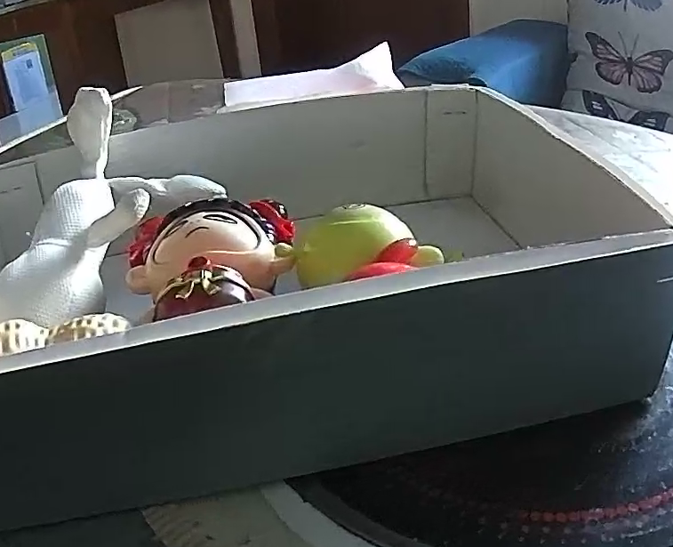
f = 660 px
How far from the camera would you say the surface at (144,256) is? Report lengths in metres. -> That's 0.265 metres.
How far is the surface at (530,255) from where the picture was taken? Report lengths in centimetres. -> The surface at (530,255) sits about 18.5 centimetres away.
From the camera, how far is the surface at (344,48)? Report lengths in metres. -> Around 2.374 metres.
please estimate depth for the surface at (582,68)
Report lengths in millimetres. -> It's 1427 millimetres away.
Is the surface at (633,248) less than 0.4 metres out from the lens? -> Yes
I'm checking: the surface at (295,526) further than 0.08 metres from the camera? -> Yes
